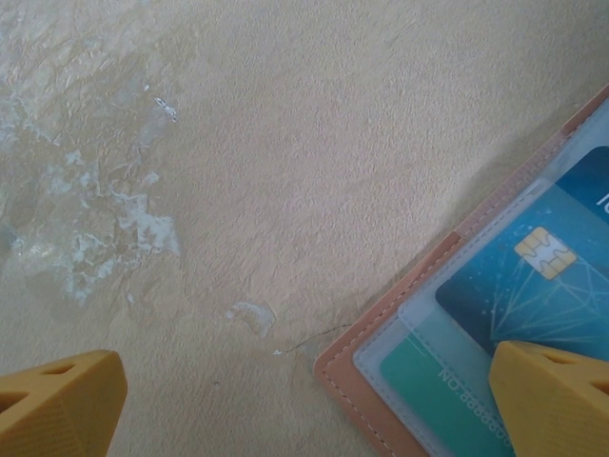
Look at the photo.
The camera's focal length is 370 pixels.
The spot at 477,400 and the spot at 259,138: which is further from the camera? The spot at 259,138
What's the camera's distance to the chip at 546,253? Approximately 0.094 metres
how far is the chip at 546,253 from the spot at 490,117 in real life Approximately 0.046 metres
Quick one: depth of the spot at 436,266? Approximately 0.107 metres
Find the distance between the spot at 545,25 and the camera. Approximately 0.118 metres
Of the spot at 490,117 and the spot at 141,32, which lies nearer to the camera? The spot at 490,117
